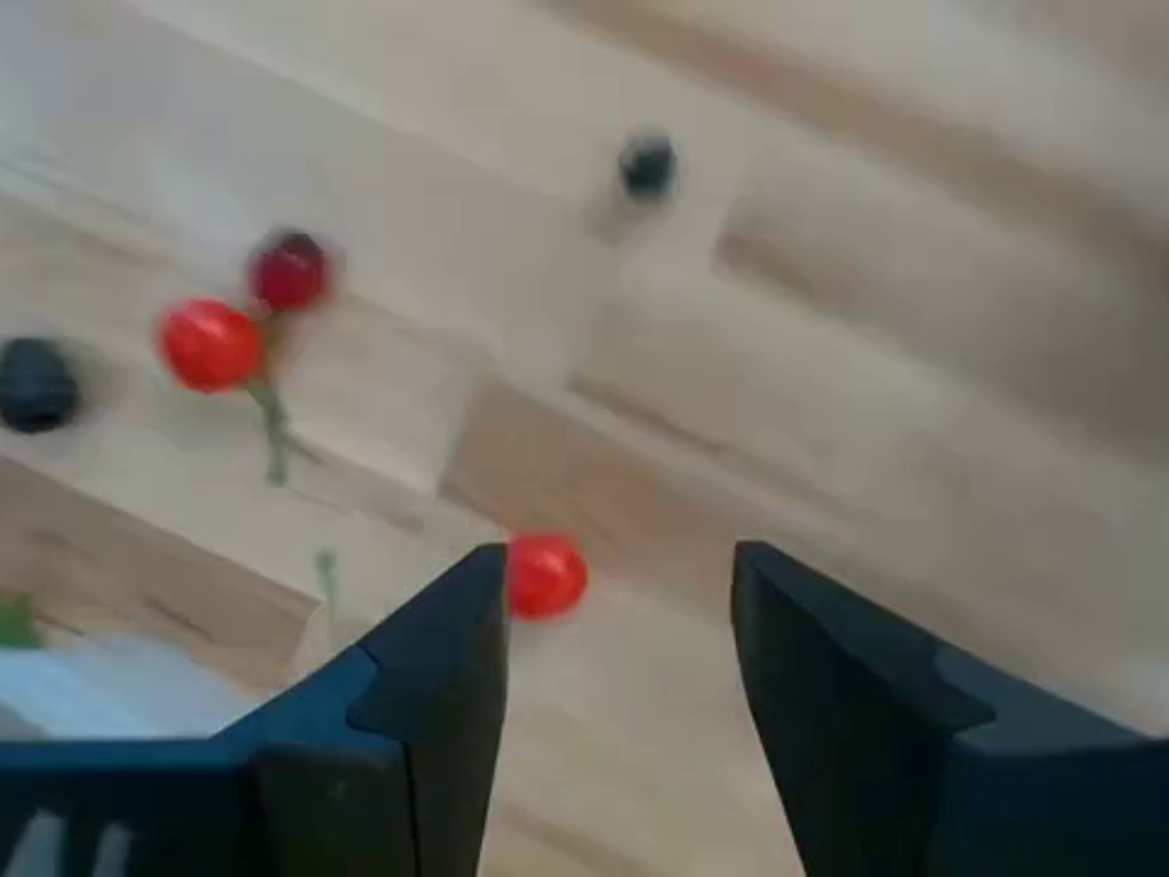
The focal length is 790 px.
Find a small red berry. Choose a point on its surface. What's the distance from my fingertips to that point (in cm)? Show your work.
Where the fingertips would meet: at (627, 577), depth ≈ 10.9 cm
Small red berry: at (541, 578), depth ≈ 20.9 cm
Forward = object depth - fingertip depth = 20.9 - 10.9 = 10.0 cm
Right of the fingertips ≈ -1.3 cm
Down from the fingertips ≈ 1.7 cm
Distance = √(forward² + right² + down²) = √(10.0² + (-1.3)² + 1.7²) = 10.2 cm
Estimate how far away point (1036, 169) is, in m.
0.20
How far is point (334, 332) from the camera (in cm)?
22.2
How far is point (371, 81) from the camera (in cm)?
21.2
